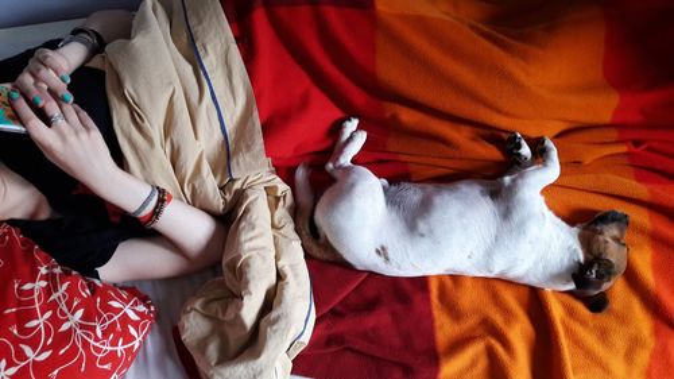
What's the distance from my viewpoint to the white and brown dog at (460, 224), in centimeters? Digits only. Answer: 134.0
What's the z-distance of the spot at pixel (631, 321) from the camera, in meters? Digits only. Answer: 1.305
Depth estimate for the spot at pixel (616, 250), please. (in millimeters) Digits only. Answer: 1320
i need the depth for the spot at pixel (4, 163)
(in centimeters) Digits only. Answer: 122.2
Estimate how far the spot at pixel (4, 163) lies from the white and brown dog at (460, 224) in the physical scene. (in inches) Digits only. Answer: 27.9
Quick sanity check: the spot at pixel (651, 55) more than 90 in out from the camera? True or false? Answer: false
